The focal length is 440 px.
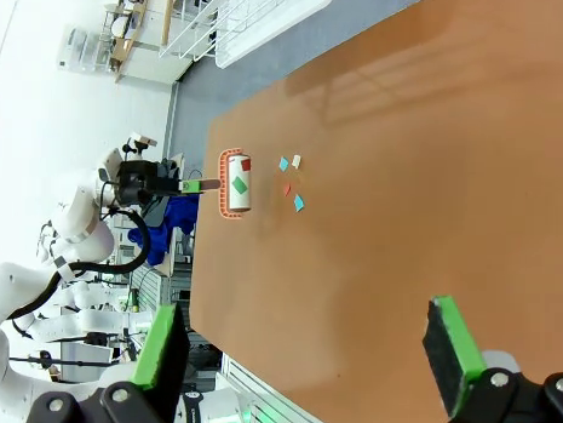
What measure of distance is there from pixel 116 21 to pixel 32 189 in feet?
6.130

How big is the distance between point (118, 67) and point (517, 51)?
4544 millimetres

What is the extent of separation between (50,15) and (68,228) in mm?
4294

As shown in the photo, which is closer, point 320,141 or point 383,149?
point 383,149

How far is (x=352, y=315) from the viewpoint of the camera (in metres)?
0.583

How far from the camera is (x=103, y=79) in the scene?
4259 mm

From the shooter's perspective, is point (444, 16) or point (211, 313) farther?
point (211, 313)

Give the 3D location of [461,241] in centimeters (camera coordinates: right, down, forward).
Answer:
(19.0, 3.3, 43.5)

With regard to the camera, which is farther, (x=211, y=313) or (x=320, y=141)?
(x=211, y=313)

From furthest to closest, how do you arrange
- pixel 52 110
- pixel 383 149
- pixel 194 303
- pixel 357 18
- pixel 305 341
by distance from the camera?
1. pixel 52 110
2. pixel 357 18
3. pixel 194 303
4. pixel 305 341
5. pixel 383 149

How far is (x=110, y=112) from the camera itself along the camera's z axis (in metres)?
4.306

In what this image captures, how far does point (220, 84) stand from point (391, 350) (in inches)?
142.84

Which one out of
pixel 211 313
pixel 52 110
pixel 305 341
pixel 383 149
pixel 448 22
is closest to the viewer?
pixel 448 22

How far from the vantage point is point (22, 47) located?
12.487ft

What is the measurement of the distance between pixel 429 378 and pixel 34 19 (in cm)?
494.6

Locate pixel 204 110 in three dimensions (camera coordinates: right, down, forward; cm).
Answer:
(-75.9, -96.9, 413.8)

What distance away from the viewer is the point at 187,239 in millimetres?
2264

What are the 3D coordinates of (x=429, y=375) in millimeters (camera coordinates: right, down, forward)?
(162, 183, 446)

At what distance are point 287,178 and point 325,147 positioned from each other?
0.123 metres

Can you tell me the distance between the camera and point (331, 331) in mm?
622

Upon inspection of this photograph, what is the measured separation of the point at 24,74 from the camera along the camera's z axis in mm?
3834

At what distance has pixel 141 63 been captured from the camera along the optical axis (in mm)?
4290

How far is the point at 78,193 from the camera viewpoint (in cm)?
83.0
